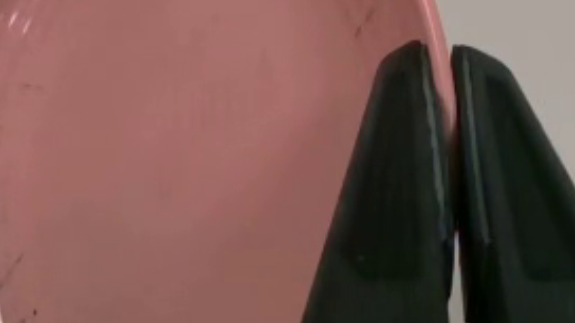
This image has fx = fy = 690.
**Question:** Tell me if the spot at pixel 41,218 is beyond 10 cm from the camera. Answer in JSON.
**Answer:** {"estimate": true}

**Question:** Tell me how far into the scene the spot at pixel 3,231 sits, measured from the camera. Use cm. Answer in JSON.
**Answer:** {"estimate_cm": 22.3}

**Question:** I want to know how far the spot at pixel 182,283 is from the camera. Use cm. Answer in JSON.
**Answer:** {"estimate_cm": 18.3}

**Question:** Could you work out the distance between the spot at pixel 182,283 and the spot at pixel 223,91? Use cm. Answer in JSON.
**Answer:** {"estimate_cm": 4.9}

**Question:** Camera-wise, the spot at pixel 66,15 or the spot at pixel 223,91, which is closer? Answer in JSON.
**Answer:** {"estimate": "spot at pixel 223,91"}

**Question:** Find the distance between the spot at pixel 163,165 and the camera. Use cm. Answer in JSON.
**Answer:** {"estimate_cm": 19.2}

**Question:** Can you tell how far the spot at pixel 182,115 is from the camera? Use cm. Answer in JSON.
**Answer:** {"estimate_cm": 18.9}

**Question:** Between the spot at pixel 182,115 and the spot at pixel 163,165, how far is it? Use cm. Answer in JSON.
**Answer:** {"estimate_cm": 1.5}

